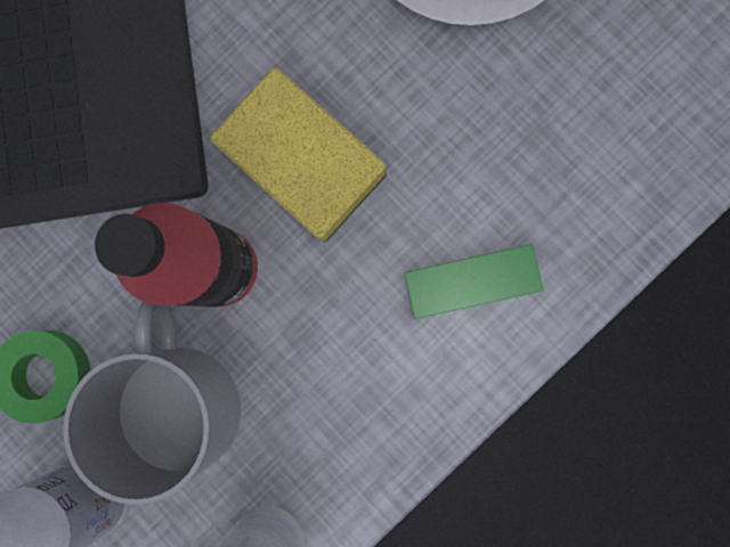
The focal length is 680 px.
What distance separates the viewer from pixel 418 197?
0.48m

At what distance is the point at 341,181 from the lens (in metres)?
0.46

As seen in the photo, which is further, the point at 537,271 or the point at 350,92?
the point at 350,92

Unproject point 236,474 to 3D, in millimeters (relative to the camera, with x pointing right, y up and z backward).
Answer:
(-90, -142, -478)

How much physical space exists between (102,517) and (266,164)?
252mm

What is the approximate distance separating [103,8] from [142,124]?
9.1 cm

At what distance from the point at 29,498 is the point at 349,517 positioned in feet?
0.67

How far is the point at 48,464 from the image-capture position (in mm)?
488

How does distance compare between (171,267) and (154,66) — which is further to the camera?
(154,66)

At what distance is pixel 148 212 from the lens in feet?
1.18

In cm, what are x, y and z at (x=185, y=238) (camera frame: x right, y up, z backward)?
(-9.4, 1.8, -35.8)

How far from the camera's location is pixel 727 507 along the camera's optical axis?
135.4 centimetres

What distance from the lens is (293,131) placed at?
459 millimetres

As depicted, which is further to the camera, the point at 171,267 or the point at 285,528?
the point at 285,528

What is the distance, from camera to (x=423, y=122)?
48.5 cm

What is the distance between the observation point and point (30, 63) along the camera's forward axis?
494 millimetres

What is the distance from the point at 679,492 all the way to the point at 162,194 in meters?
1.27

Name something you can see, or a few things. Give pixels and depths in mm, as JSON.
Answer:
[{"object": "sponge", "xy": [299, 154], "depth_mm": 458}, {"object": "block", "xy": [473, 282], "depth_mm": 455}, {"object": "bottle", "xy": [177, 256], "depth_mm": 351}]
